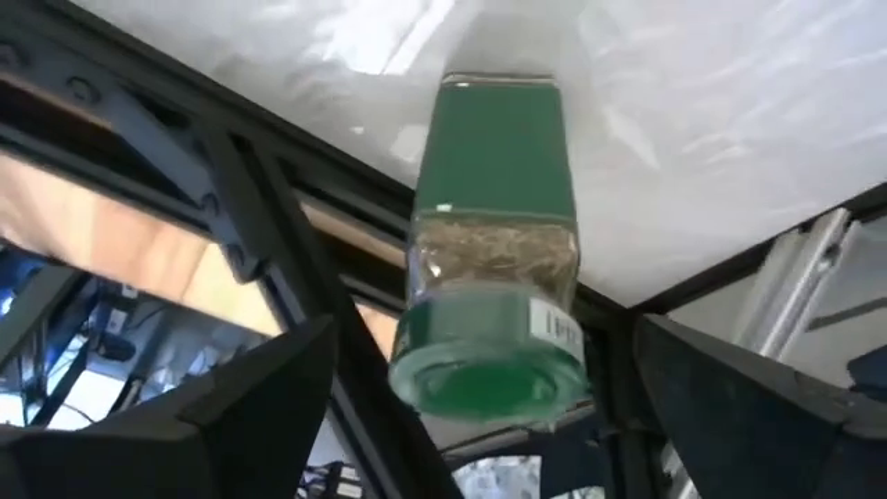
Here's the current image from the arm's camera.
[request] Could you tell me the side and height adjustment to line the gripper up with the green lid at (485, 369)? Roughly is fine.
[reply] Left 1 millimeter, down 5 millimeters.
